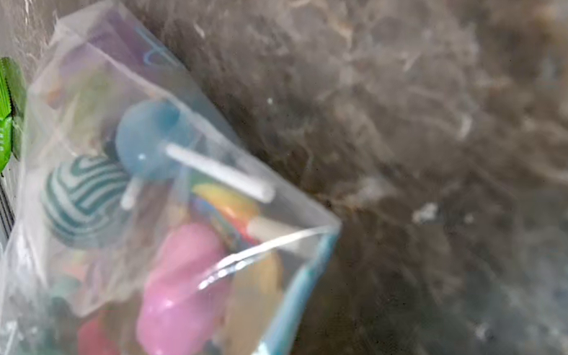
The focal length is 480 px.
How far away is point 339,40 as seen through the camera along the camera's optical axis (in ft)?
0.242

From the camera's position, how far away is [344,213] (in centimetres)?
7.9

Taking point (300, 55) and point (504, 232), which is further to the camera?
point (300, 55)

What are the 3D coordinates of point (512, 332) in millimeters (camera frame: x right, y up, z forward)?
(27, -17, 58)

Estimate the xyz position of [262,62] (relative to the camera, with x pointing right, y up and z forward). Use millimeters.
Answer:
(-4, 20, 91)

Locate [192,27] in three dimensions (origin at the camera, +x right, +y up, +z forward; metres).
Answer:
(-0.021, 0.032, 0.111)

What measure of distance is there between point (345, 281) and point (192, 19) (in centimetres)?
6.6

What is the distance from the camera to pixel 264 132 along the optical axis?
0.310ft

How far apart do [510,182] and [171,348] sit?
0.069 m

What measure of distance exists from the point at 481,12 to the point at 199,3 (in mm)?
69

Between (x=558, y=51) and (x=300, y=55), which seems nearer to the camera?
(x=558, y=51)

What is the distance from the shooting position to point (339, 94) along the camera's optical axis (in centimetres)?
7.6

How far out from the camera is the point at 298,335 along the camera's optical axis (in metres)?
0.095

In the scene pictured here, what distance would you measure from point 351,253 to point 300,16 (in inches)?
1.47

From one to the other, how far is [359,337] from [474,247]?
29 mm

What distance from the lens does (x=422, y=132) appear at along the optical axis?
64mm

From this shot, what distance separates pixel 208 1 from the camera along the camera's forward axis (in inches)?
4.10

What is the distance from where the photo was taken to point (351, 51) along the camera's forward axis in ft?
0.238

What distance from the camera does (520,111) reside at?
0.053 meters
